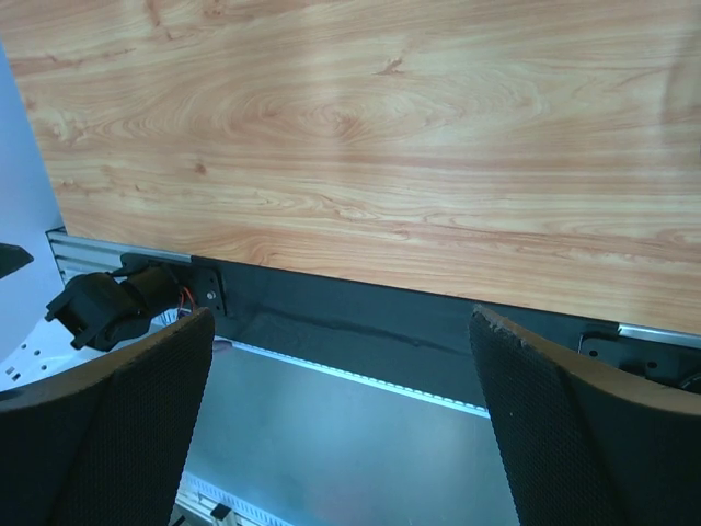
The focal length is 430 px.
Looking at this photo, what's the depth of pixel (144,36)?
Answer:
46.6 centimeters.
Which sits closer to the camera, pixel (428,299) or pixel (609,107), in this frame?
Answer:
Pixel (609,107).
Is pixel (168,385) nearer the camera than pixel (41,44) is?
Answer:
Yep.
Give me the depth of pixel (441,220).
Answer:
38.1 centimeters.
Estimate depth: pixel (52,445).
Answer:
6.7 centimeters.
